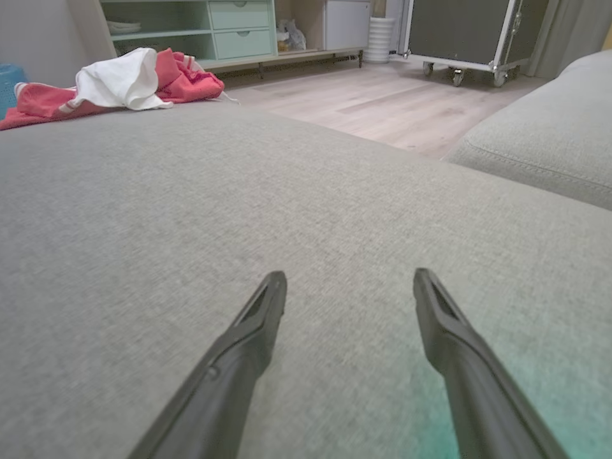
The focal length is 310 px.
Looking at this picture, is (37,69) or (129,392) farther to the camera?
(37,69)

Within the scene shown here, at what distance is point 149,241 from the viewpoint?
163 mm

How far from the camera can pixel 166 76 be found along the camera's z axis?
0.43 metres

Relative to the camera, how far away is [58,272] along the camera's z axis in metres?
0.15

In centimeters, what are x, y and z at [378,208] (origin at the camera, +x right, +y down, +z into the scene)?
(4.2, -1.2, 17.9)

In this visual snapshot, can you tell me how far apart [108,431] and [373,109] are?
1907 millimetres

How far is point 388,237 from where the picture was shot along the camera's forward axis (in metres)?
0.15

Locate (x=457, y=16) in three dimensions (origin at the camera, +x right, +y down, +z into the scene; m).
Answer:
(1.013, -1.435, 2.074)

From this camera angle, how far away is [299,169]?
23.0 cm

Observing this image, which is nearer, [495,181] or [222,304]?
[222,304]

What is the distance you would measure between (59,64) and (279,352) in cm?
232.6

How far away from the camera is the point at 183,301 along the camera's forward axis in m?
0.13

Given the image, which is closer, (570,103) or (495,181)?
(495,181)

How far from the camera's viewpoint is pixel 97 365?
108mm

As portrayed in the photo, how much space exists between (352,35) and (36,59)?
6.721ft

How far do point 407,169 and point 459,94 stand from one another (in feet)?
7.28

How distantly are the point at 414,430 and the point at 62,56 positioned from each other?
2376mm

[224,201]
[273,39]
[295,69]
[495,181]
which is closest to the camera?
[224,201]

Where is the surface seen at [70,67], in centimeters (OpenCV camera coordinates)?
(-125.1, -86.4, 185.5)

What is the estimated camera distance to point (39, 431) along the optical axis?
93 millimetres

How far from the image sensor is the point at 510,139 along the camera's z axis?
15.57 inches

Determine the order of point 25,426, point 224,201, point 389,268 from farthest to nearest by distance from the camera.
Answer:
point 224,201, point 389,268, point 25,426

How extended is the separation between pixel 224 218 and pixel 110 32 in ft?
6.70
